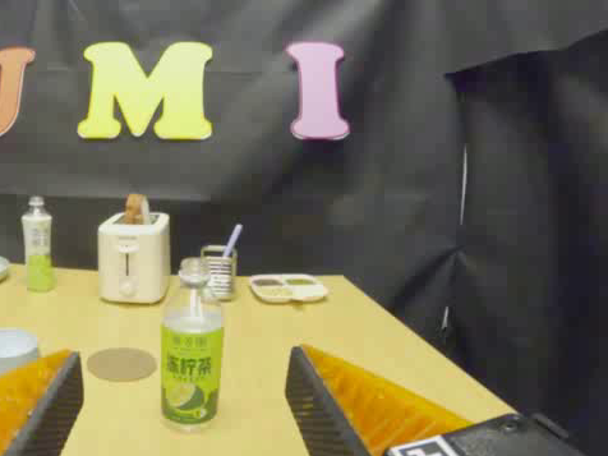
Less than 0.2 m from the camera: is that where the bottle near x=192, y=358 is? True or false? false
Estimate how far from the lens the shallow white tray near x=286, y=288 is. 87.7 cm
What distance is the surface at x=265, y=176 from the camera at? 105.2 cm
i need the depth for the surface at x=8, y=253 87.3 cm
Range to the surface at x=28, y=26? 80.8 cm
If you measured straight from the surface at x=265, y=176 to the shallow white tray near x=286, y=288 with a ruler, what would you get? 35.1 cm
